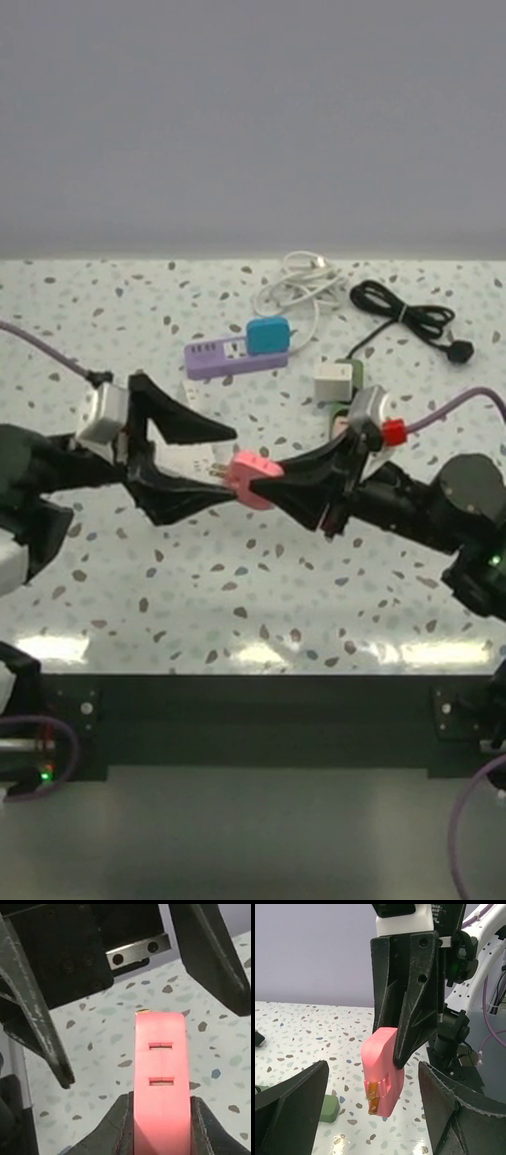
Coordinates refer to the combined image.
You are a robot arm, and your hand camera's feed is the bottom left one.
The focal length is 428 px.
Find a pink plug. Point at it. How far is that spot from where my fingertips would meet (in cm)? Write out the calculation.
Where the fingertips would meet: at (163, 1106), depth ≈ 14.9 cm
Pink plug: at (161, 1065), depth ≈ 12.7 cm
Ahead = object depth - fingertip depth = 12.7 - 14.9 = -2.2 cm
Right of the fingertips ≈ 0.0 cm
Down from the fingertips ≈ -1.5 cm
Straight-line distance = sqrt(ahead^2 + right^2 + down^2) = sqrt((-2.2)^2 + 0.0^2 + (-1.5)^2) = 2.7 cm
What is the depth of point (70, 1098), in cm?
55.0
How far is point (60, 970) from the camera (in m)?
0.206
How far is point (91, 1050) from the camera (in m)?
0.608
